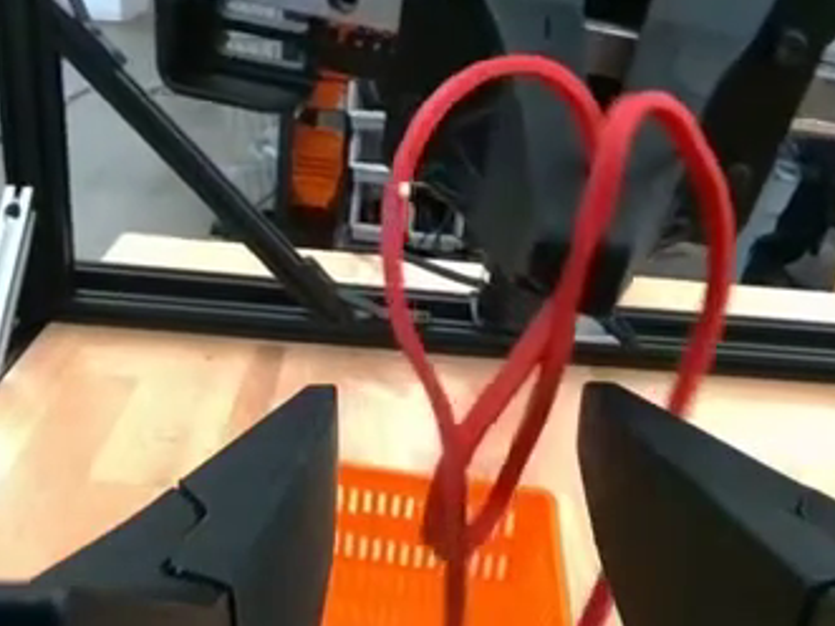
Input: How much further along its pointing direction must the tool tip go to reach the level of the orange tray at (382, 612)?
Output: 21.3cm.
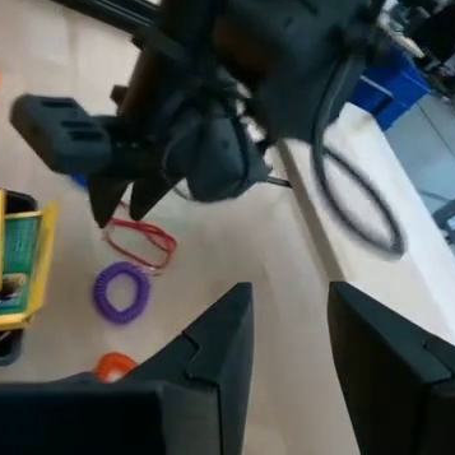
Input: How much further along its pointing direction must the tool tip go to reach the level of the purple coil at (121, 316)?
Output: 17.6cm.
